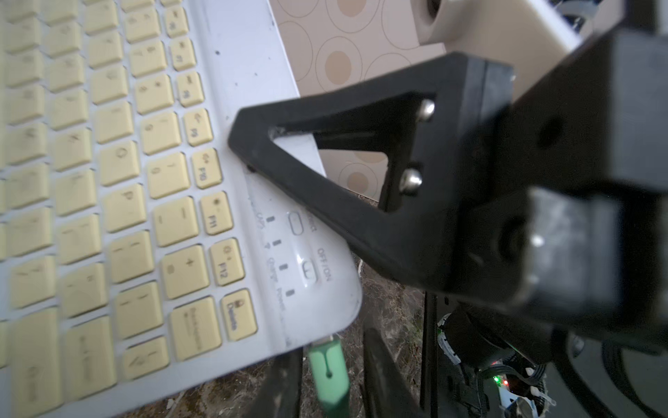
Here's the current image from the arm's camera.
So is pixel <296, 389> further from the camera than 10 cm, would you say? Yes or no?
no
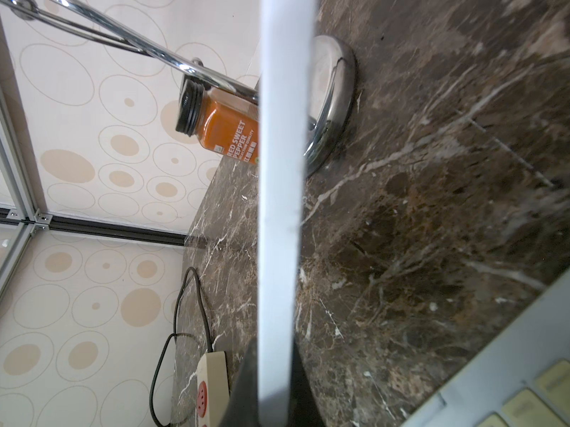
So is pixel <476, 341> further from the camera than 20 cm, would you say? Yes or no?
no
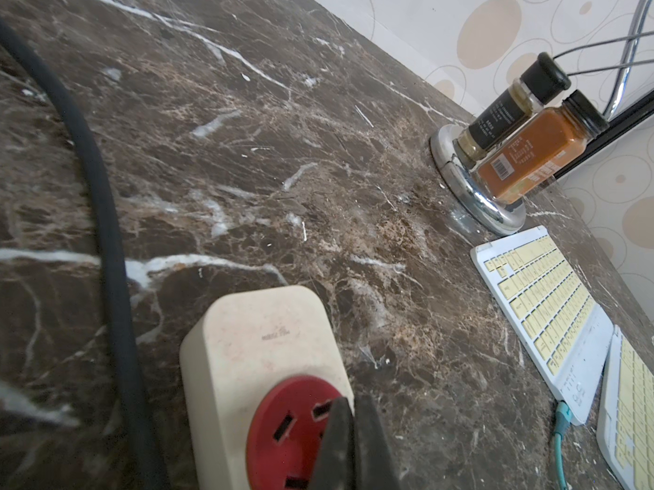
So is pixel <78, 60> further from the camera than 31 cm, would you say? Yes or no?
no
